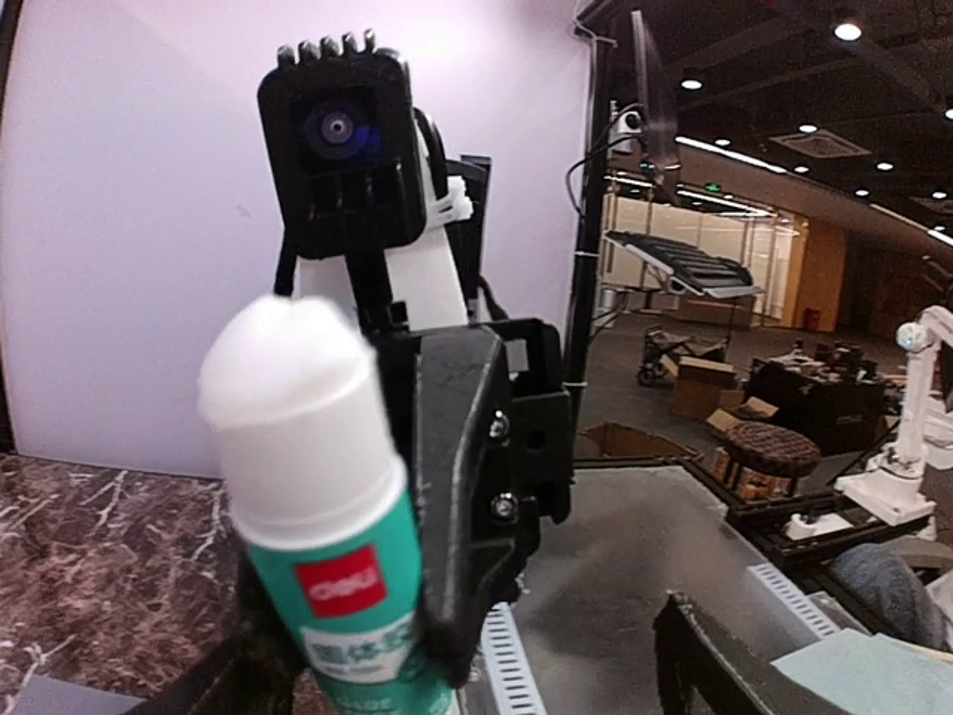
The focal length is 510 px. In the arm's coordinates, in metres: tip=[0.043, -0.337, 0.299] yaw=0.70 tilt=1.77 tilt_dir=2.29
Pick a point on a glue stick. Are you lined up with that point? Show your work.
Glue stick: at (289, 386)
Going straight down, the gripper lands at: (476, 630)
Offset right in the image: about -0.024 m
Offset up in the image: about -0.030 m, after correcting for the viewing angle (in raw pixels, the point is above the landing spot)
Image right, in the arm's axes = (cos(yaw), sin(yaw)) = (cos(0.70), sin(0.70)) = (0.765, 0.644)
Image up, in the arm's axes = (-sin(yaw), cos(yaw)) = (-0.644, 0.765)
Move = offset right * image right + offset up * image up = -0.024 * (0.765, 0.644) + (-0.030) * (-0.644, 0.765) = (0.001, -0.038) m
New position = tip + move = (0.043, -0.337) + (0.001, -0.038) = (0.044, -0.375) m
Length of the move = sqrt(0.001^2 + (-0.038)^2) = 0.038 m
Lined up (within 0.02 m)? 0.038 >= 0.02, so no
